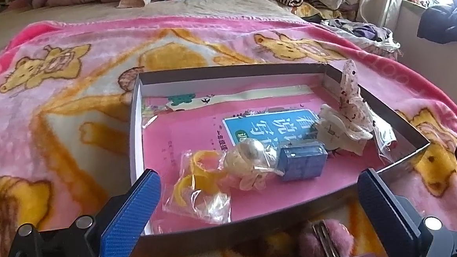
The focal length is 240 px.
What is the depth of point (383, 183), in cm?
8.9
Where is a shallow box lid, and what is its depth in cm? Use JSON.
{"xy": [195, 239], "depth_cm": 12.9}
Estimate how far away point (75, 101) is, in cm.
26.2
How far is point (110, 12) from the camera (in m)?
0.761
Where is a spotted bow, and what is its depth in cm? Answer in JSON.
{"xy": [352, 107], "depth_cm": 26.1}
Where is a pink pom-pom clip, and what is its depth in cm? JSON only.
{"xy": [322, 239], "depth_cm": 14.5}
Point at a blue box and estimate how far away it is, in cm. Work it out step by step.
Location: (302, 160)
Opposite edges: (302, 139), (302, 180)
Size in pixels = 180 - 139 = 41 px
Physical size ≈ 3.8 cm
Depth = focal length × physical size / size in pixels = 240 × 3.8 / 41 = 22.2 cm
